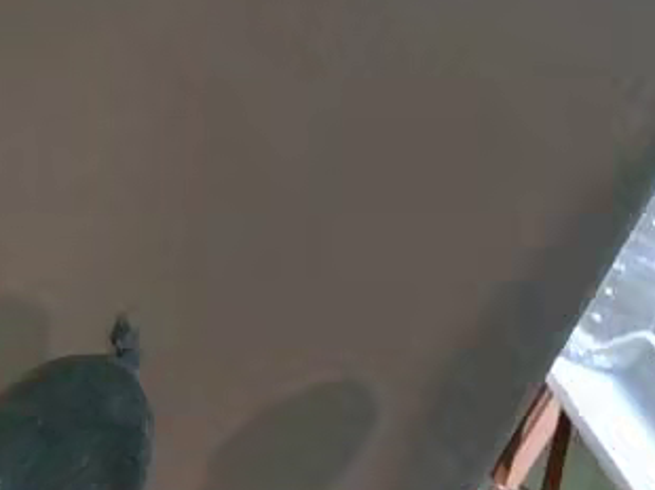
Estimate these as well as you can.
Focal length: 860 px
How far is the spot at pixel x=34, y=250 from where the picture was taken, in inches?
8.9 in

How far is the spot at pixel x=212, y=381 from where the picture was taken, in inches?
8.8 in

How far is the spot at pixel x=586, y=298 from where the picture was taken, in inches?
7.5 in

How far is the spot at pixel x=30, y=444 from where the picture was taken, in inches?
2.8 in

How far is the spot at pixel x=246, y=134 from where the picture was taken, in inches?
7.8 in

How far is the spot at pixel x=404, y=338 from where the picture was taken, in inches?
8.1 in

